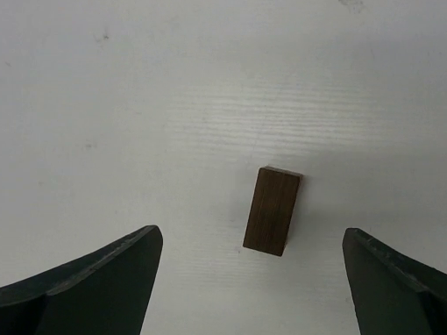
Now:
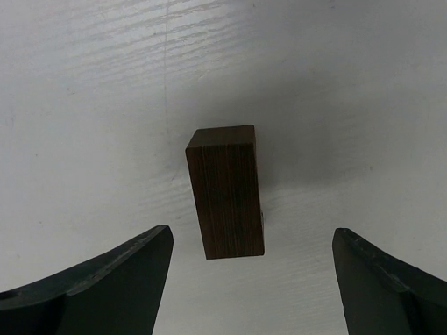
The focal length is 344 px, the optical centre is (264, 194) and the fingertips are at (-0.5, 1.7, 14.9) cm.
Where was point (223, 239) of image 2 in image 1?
[259, 234]
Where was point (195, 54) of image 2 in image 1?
[283, 123]
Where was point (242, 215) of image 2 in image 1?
[277, 220]
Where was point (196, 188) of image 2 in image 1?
[256, 195]
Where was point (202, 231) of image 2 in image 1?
[248, 224]
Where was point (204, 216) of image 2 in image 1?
[254, 214]
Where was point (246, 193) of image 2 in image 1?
[285, 207]
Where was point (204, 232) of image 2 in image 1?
[249, 226]
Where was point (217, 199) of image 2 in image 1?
[266, 206]
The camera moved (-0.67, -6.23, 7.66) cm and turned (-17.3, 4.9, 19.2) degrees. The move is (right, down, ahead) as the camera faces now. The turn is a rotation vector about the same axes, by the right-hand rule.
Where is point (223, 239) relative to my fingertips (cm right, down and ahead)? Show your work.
In image 1: (259, 234)
Lens distortion: small
With the camera's turn undone = (259, 234) rotated by (17.3, -4.9, -19.2) degrees = (226, 135)
Parallax in y = 135 − 239 = -104 px
Pixels from centre = 135 − 194 = -59 px
Depth = (focal length × move down − pixels from centre × move ahead) ÷ parallax = (344 × (-6.23) − (-59) × 7.66) ÷ (-104) = (-2143.12 − (-451.94)) ÷ (-104) = -1691.18 ÷ (-104) = 16.3 cm
Right of the camera = (x − centre x) × depth ÷ focal length = (223 − 264) × 16.3 ÷ 344 = -1.9 cm
Down from the camera = (y − centre y) × depth ÷ focal length = (239 − 194) × 16.3 ÷ 344 = 2.1 cm
From the fingertips = (right, down, depth) − fingertips = (-1.9, 2.1, 16.3) − (-0.5, 1.7, 14.9) = (-1.4, 0.4, 1.4) cm
Is that point where the fingertips would close? maybe
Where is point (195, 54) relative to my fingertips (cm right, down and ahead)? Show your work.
In image 1: (283, 123)
Lens distortion: small
With the camera's turn undone = (283, 123) rotated by (17.3, -4.9, -19.2) degrees = (208, 8)
Parallax in y = 8 − 54 = -46 px
Pixels from centre = 8 − 194 = -186 px
Depth = (focal length × move down − pixels from centre × move ahead) ÷ parallax = (344 × (-6.23) − (-186) × 7.66) ÷ (-46) = (-2143.12 − (-1424.76)) ÷ (-46) = -718.36 ÷ (-46) = 15.6 cm
Right of the camera = (x − centre x) × depth ÷ focal length = (195 − 264) × 15.6 ÷ 344 = -3.1 cm
Down from the camera = (y − centre y) × depth ÷ focal length = (54 − 194) × 15.6 ÷ 344 = -6.3 cm
From the fingertips = (right, down, depth) − fingertips = (-3.1, -6.3, 15.6) − (-0.5, 1.7, 14.9) = (-2.6, -8.0, 0.7) cm
Is that point where the fingertips would close? no
